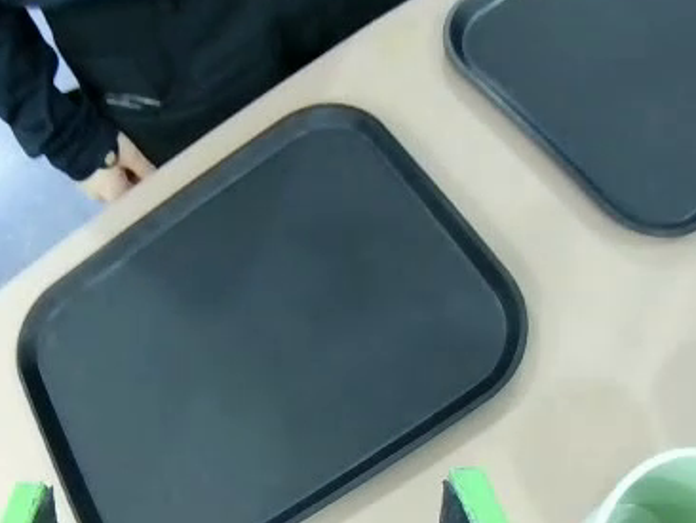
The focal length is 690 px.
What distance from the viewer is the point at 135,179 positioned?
68.4 centimetres

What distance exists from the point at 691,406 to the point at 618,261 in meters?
0.109

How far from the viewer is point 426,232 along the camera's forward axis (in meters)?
0.487

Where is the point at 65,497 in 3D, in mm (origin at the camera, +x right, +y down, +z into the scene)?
(-210, 178, 466)

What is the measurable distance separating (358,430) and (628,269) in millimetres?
214

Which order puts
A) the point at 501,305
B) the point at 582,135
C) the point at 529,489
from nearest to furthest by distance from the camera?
the point at 529,489, the point at 501,305, the point at 582,135

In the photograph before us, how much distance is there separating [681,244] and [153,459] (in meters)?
0.404

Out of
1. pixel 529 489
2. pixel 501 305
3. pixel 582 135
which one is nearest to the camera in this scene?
pixel 529 489

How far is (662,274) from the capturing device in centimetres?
44.2

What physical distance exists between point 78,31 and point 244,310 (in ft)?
0.961

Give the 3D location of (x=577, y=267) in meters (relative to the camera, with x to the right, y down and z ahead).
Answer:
(0.158, 0.002, 0.457)

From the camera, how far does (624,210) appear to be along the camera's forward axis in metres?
0.462

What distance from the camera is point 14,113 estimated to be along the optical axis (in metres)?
0.582

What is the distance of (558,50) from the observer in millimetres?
523

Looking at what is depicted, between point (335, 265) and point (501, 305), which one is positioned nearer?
point (501, 305)

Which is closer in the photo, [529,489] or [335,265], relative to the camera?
[529,489]

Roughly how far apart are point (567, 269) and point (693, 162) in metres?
0.131

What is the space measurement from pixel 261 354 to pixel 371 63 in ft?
0.842

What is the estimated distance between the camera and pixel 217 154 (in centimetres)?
55.4

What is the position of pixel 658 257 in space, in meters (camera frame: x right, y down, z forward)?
(0.217, -0.005, 0.447)

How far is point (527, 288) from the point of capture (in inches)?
18.08

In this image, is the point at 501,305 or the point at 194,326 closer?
the point at 501,305

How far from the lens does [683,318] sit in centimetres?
42.7
